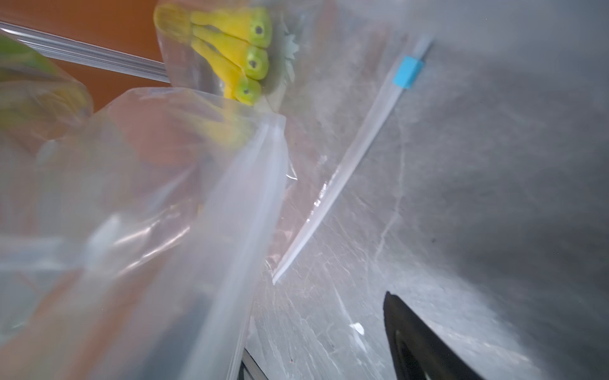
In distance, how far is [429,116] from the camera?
0.117 m

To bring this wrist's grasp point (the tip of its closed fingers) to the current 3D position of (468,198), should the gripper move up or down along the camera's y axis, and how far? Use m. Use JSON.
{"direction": "up", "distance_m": 0.045}

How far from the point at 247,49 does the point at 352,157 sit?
16.0 cm

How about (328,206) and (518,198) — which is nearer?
(518,198)

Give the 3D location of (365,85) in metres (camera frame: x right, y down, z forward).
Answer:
(0.048, -0.066, 0.151)

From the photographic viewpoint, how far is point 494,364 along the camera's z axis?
9.6 cm

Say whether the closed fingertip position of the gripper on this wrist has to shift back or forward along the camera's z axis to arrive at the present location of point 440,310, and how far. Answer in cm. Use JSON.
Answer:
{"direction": "forward", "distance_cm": 1.9}

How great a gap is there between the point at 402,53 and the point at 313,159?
0.332 feet

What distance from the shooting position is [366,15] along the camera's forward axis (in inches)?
5.85

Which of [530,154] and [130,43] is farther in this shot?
[130,43]

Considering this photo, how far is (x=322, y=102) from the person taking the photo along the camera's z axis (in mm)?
189

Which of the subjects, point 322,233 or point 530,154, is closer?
point 530,154

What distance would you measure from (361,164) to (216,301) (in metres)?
0.140

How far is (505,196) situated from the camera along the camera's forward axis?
0.092 meters

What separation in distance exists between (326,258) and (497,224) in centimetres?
12.3

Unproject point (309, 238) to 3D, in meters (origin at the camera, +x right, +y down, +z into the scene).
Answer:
(0.011, 0.048, 0.211)

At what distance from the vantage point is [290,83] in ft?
0.763

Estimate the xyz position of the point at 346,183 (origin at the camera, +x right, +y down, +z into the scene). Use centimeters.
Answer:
(3.8, -0.2, 16.8)

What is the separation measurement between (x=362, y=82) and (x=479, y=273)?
0.412 feet

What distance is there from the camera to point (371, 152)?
14.8cm

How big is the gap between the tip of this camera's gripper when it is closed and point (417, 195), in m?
0.087

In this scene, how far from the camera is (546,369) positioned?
8.3cm

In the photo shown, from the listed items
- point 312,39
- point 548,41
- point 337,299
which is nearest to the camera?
point 548,41

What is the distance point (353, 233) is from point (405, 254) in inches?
1.62

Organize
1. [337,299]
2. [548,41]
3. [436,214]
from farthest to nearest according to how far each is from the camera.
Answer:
[337,299]
[436,214]
[548,41]

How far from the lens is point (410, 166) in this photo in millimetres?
126

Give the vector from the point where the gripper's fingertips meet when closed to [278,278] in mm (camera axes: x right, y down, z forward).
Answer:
(-25, 57, 171)
